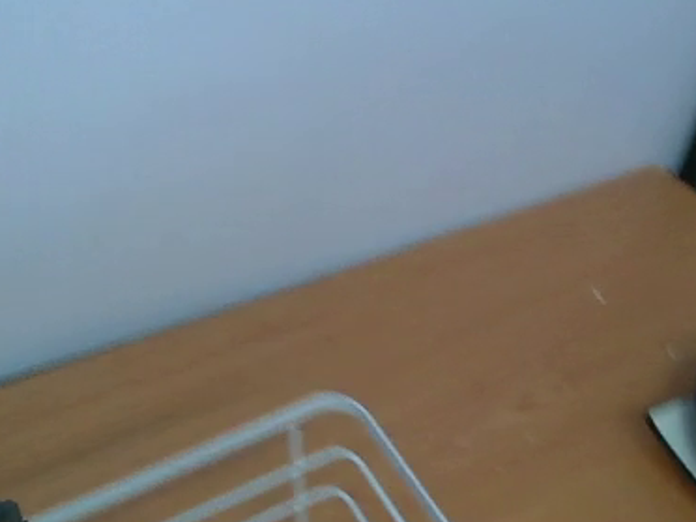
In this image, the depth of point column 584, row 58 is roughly 0.631 m.
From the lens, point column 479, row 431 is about 0.506 m away.
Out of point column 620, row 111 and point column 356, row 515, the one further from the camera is point column 620, row 111.
